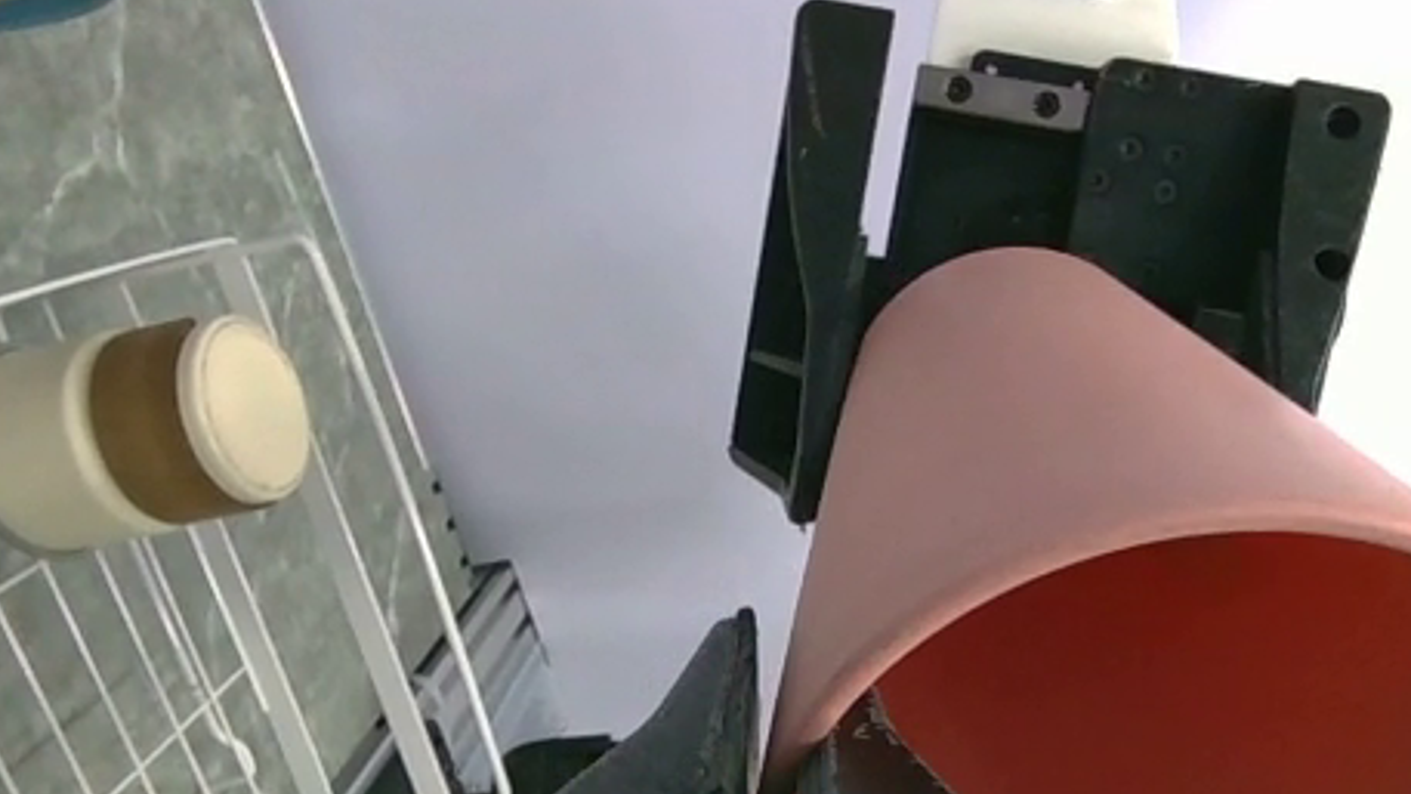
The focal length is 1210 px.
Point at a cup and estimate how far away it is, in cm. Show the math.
Position in the image: (143, 430)
Endpoints: (116, 331), (147, 535)
Apparent size = √((147 - 116)² + (535 - 331)²) = 206 px
Real size ≈ 6.8 cm
Depth = focal length · real size / apparent size = 1210 · 6.8 / 206 = 39.9 cm
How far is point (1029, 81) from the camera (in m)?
0.27
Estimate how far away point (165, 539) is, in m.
0.54
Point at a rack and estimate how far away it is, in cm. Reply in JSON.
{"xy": [155, 693], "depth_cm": 51.7}
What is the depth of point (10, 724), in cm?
44.2
